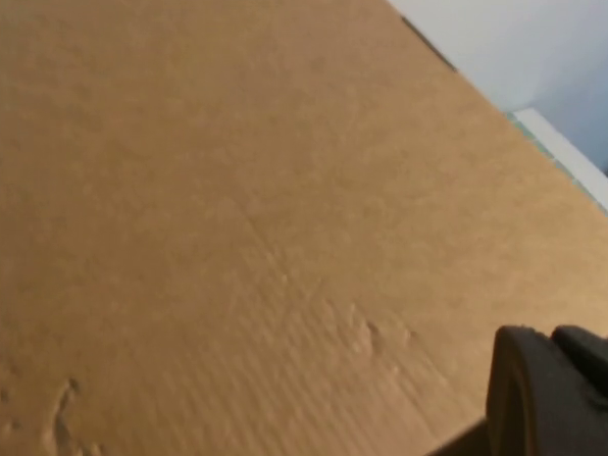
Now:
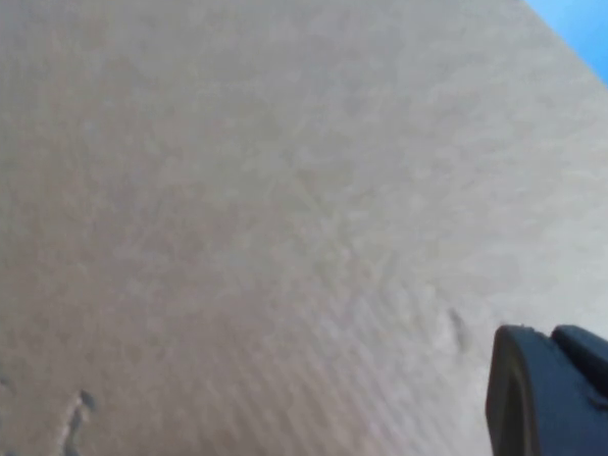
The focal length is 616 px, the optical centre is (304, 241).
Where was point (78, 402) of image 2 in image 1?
[67, 386]
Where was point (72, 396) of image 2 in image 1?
[63, 382]
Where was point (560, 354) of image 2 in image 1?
on the gripper
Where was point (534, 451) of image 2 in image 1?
on the gripper
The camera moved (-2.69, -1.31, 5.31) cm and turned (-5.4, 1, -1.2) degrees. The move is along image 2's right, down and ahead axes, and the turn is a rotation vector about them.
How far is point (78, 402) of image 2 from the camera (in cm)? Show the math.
Same point in image 1: (67, 386)
Lens distortion: small
Without the rotation = (67, 386) rotated by (5.4, -1, 1.2) degrees = (56, 322)
Shift in y = 322 - 402 = -80 px
Pixels from centre = 322 - 241 = 81 px
Depth = (focal length * move down - pixels from centre * move ahead) / shift = (616 * (-1.31) - 81 * 5.31) / (-80) = (-806.96 - 430.11) / (-80) = -1237.07 / (-80) = 15.5 cm
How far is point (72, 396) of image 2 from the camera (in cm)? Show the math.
Same point in image 1: (63, 382)
Lens distortion: small
Without the rotation = (63, 382) rotated by (5.4, -1, 1.2) degrees = (52, 318)
Shift in y = 318 - 396 = -78 px
Pixels from centre = 318 - 241 = 77 px
Depth = (focal length * move down - pixels from centre * move ahead) / shift = (616 * (-1.31) - 77 * 5.31) / (-78) = (-806.96 - 408.87) / (-78) = -1215.83 / (-78) = 15.6 cm
